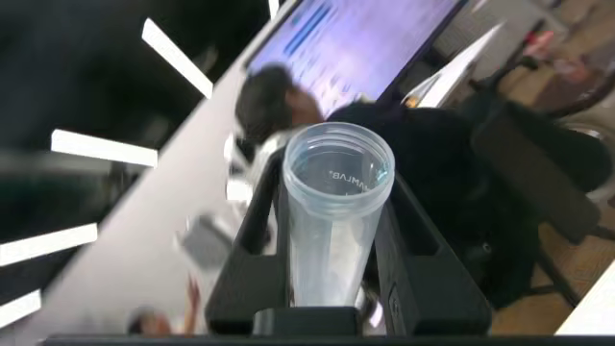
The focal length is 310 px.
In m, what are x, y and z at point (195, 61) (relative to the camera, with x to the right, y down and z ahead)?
(-1.326, -1.370, 3.843)

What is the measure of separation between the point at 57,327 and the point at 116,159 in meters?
1.707

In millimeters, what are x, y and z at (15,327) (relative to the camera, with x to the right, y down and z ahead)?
(-2584, 1396, 2782)

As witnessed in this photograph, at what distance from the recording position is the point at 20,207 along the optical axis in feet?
9.681

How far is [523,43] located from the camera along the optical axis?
3079mm

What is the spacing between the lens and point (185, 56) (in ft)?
12.004

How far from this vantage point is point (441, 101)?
1.288 m

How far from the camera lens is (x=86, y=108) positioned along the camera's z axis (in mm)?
3030

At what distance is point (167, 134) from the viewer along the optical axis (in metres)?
3.929

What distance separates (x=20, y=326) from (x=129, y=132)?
2.073 m

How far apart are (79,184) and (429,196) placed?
3760 mm

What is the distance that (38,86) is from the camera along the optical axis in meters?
2.613

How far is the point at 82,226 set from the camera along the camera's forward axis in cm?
351.4

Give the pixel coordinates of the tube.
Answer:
(331, 239)

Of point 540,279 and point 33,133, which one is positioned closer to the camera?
point 540,279

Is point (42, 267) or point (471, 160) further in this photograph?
point (42, 267)

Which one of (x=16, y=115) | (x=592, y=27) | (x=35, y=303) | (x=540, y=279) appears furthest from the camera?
(x=35, y=303)

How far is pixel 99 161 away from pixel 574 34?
14.781 ft
